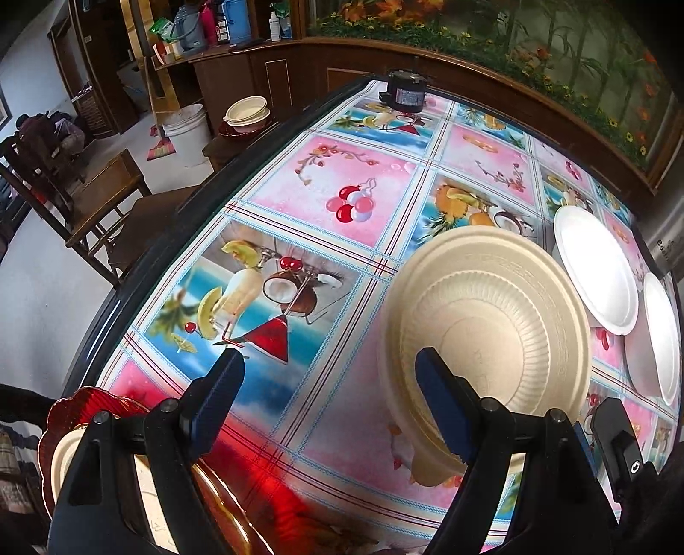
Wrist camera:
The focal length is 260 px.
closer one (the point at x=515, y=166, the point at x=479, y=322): the point at x=479, y=322
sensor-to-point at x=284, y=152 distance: 26.4 cm
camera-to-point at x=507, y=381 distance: 14.0 cm
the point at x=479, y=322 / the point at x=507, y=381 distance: 4.7 cm
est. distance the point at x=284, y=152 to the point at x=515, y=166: 29.3 cm
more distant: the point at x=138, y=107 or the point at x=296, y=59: the point at x=138, y=107
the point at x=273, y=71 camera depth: 93.4 cm
